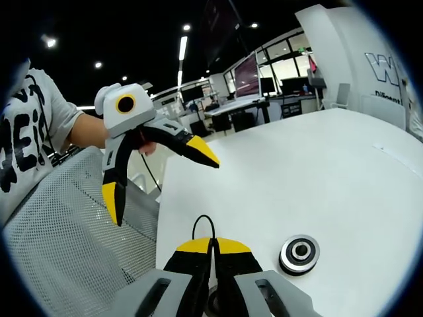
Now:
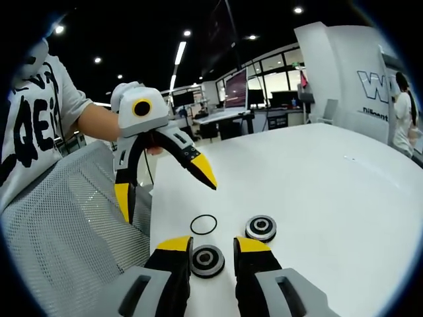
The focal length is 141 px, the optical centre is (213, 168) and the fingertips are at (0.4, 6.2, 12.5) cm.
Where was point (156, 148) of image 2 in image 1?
[148, 144]
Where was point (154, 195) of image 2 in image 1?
[162, 201]
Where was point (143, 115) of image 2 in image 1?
[127, 111]
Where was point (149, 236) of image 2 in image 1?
[156, 242]
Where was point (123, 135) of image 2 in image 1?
[111, 135]
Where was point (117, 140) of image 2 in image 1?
[106, 142]
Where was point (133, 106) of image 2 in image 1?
[116, 104]
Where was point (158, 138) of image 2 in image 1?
[148, 133]
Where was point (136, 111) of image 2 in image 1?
[120, 108]
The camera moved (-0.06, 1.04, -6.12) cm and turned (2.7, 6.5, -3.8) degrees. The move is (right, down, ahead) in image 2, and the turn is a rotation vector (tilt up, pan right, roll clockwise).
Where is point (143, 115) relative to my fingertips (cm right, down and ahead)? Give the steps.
Match in image 1: (127, 111)
Lens distortion: too large to triangulate
Depth ≈ 16.9 cm
Right of the camera ≈ -9.8 cm
Down from the camera ≈ -7.4 cm
From the fingertips = (right, down, depth) − fingertips = (-9.8, -7.4, 16.9) − (0.4, 6.2, 12.5) = (-10.2, -13.6, 4.4) cm
If I closed now, would that point be between the fingertips? no
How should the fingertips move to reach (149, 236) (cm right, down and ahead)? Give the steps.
Match in image 1: (156, 242)
Lens distortion: too large to triangulate
Depth ≈ 21.2 cm
Right of the camera ≈ -11.5 cm
Down from the camera ≈ 12.2 cm
From the fingertips = (right, down, depth) − fingertips = (-11.5, 12.2, 21.2) − (0.4, 6.2, 12.5) = (-11.9, 6.0, 8.7) cm
If I closed now, would that point be between the fingertips? no
